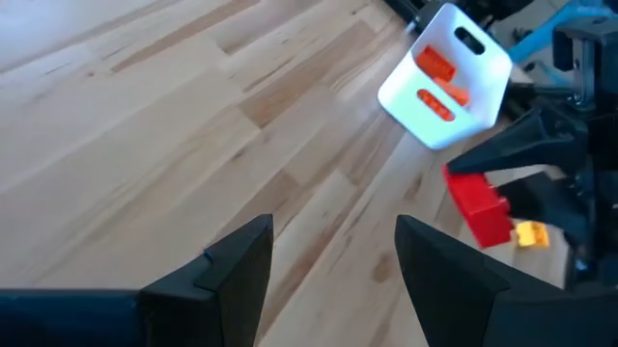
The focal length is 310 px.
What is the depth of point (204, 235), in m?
0.278
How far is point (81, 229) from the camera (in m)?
0.242
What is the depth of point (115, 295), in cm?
3.5
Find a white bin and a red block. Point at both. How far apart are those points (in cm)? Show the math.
White bin: at (484, 68), depth ≈ 49.9 cm
Red block: at (484, 207), depth ≈ 22.4 cm
Gap in the image plane ≈ 24.9 cm
Depth gap = 49.9 - 22.4 = 27.5 cm
Distance = √(gap in the image plane² + depth gap²) = √(24.9² + 27.5²) = 37.1 cm
